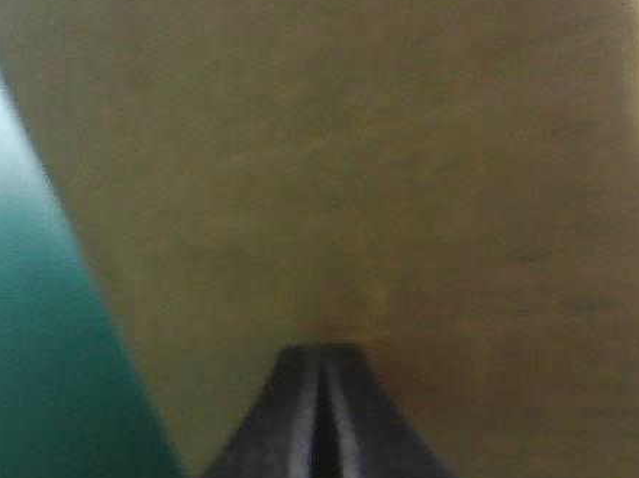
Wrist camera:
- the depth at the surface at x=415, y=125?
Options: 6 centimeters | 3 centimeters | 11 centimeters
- 11 centimeters
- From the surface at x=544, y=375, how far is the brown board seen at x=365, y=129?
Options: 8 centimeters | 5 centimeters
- 5 centimeters
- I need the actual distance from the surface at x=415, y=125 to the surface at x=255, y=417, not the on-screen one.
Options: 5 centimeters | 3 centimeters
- 5 centimeters
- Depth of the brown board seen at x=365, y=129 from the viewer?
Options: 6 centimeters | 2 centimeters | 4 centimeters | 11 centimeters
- 11 centimeters
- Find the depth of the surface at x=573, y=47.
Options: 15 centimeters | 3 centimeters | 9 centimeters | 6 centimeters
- 9 centimeters
